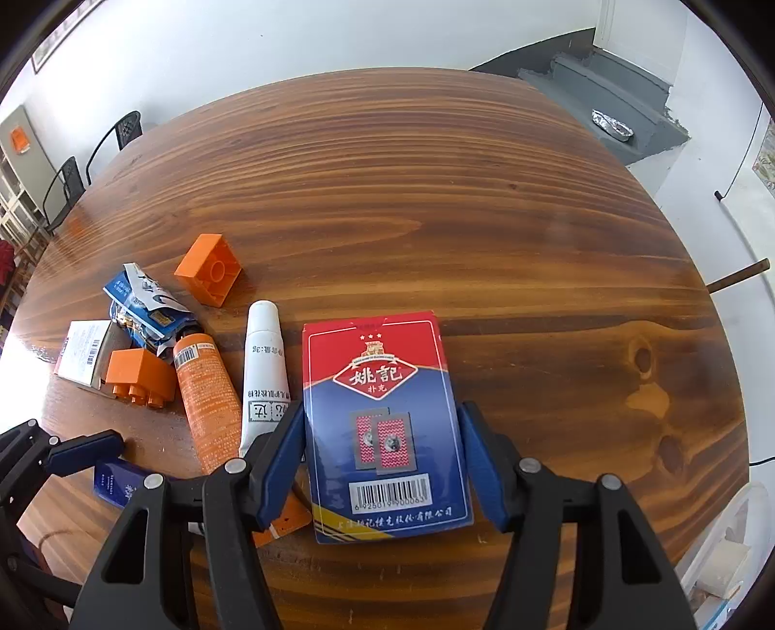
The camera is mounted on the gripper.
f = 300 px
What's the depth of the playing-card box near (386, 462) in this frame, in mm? 98 millimeters.
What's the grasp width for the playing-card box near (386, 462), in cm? 5.6 centimeters.
